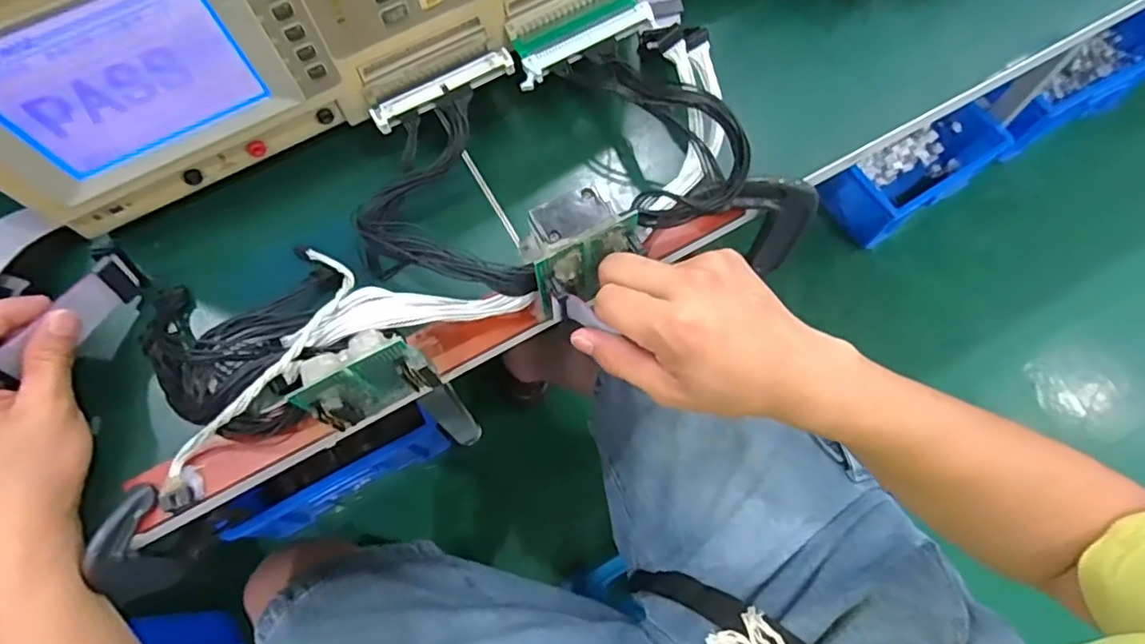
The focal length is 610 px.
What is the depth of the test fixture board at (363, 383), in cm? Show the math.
Endpoints: (291, 405), (415, 347)
True span ≈ 7.5 cm
Span in pixels = sqrt((415 - 291)^2 + (405 - 347)^2) = 137 px
Depth = focal length * true span / span in pixels = 610 * 7.5 / 137 = 33.4 cm
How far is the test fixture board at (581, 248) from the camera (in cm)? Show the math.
Endpoints: (524, 261), (636, 212)
True span ≈ 6.7 cm
Span in pixels = sqrt((636 - 524)^2 + (261 - 212)^2) = 122 px
Depth = focal length * true span / span in pixels = 610 * 6.7 / 122 = 33.5 cm
